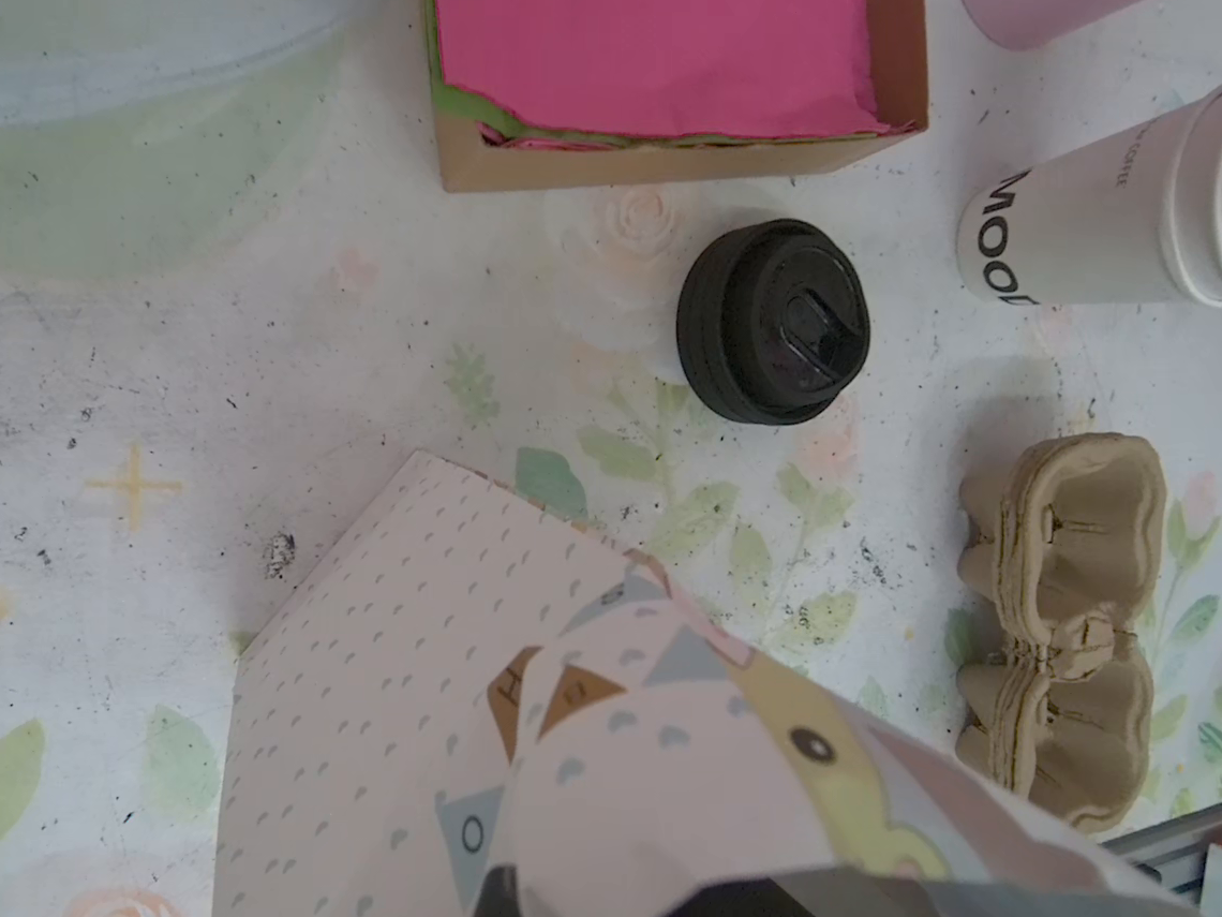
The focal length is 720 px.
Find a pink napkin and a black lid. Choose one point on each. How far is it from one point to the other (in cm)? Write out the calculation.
Pink napkin: pixel (642, 5), depth ≈ 28.2 cm
Black lid: pixel (771, 323), depth ≈ 32.5 cm
Gap in the image plane ≈ 12.4 cm
Depth gap = 32.5 - 28.2 = 4.3 cm
Total distance = √(gap in the image plane² + depth gap²) = √(12.4² + 4.3²) = 13.1 cm
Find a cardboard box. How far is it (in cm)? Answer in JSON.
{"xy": [478, 166], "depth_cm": 27.6}
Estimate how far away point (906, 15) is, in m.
0.316
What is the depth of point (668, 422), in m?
0.355
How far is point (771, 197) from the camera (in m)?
0.360
